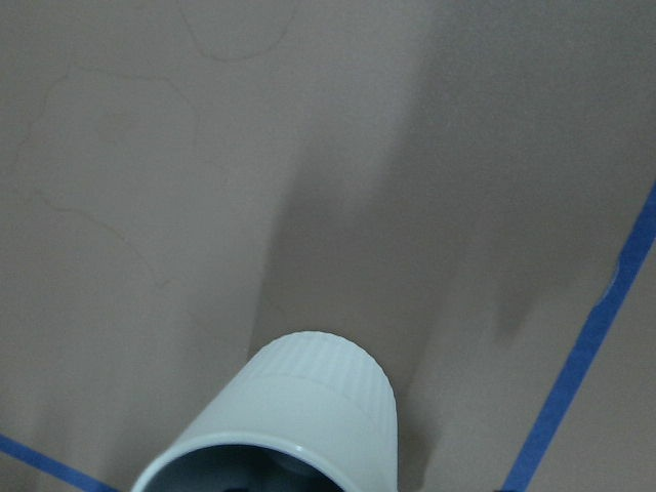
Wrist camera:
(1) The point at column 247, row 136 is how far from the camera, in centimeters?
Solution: 21.4 cm
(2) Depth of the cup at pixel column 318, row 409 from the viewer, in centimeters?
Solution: 15.6 cm
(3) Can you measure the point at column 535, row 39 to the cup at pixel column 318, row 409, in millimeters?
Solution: 165 mm
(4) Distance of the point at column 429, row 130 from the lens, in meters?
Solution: 0.202 m
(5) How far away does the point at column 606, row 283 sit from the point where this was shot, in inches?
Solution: 7.9 in
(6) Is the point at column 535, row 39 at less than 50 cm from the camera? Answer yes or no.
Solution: yes
